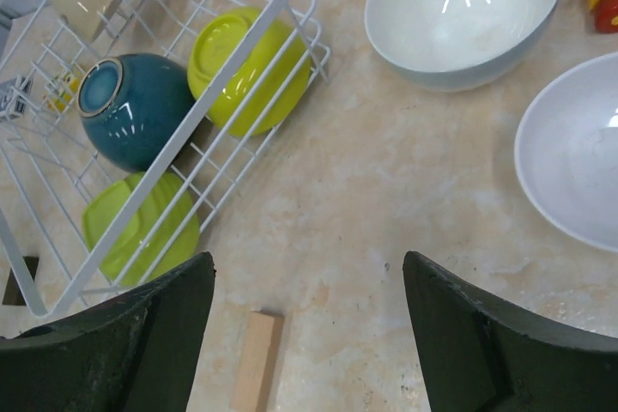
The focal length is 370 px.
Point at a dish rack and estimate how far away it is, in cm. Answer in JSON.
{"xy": [153, 26], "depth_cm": 48.3}
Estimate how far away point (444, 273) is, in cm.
11.7
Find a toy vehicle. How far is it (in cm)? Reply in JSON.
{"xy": [613, 21], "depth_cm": 24.0}
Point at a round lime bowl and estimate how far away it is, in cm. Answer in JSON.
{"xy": [221, 36], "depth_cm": 30.4}
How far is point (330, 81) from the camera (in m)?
0.339
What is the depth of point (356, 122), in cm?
31.7
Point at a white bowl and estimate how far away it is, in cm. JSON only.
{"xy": [453, 43], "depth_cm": 29.4}
